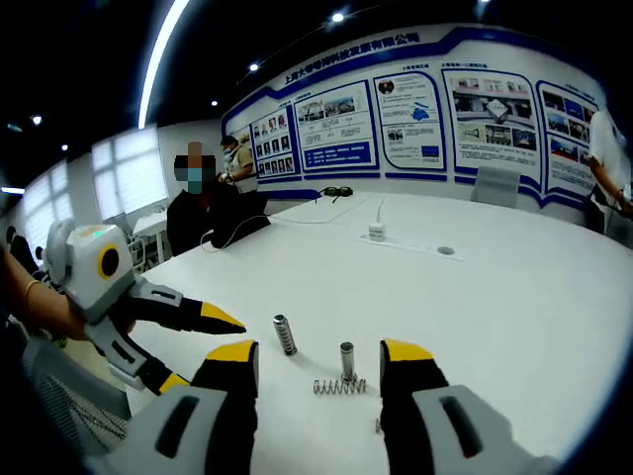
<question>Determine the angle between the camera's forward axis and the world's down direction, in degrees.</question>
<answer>69 deg.</answer>
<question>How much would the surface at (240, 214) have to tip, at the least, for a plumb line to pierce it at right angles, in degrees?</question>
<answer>63 deg.</answer>
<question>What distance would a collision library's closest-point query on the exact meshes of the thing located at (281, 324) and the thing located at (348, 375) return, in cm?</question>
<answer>6.7 cm.</answer>
